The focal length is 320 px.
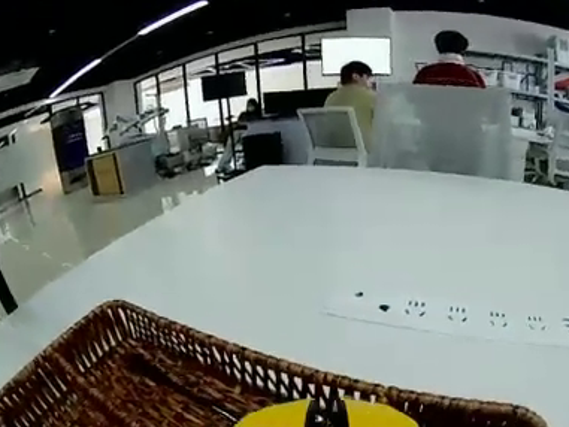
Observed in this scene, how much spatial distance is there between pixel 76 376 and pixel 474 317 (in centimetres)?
34.2

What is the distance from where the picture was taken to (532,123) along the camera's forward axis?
115.90 inches

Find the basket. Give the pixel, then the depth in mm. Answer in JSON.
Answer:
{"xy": [79, 424], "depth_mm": 169}

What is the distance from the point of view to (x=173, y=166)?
469.7 cm

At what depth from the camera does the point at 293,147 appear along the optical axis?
12.337ft

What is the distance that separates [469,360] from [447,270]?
143 millimetres

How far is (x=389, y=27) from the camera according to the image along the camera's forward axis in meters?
3.684

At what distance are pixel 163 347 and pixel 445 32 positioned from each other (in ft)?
6.672

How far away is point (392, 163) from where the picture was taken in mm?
925

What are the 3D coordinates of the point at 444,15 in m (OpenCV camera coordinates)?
(2.041, -2.841, 3.313)

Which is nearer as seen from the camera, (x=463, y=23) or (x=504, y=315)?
(x=504, y=315)

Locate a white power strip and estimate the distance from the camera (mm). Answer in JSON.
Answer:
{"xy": [460, 315], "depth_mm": 250}

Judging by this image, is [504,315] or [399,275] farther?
[399,275]

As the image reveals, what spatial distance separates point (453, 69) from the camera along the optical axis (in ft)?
4.789

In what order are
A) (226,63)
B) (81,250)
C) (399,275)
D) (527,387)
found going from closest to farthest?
(527,387), (399,275), (81,250), (226,63)

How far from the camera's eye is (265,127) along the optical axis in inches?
149.01

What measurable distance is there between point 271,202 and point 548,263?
49.4 cm

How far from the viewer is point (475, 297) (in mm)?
272

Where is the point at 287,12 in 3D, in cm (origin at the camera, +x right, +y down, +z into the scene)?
(-4.5, -304.9, 406.6)
